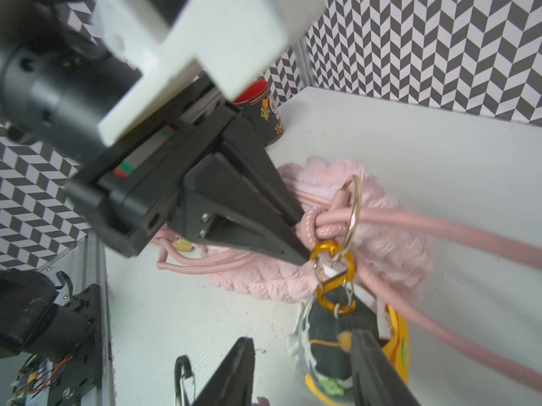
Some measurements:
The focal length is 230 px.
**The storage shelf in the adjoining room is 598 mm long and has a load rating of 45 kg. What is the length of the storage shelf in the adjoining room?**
The storage shelf in the adjoining room is 598 mm long.

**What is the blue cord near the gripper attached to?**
The cord is pink, not blue.

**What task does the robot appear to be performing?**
The robot appears to be handling a soft item by its cord and attached rings.

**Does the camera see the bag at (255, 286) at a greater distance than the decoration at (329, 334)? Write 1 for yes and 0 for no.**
1

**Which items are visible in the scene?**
Robotic grippers, a soft puffy item with a cord, metal rings, a dark charm, a patterned container and a table.

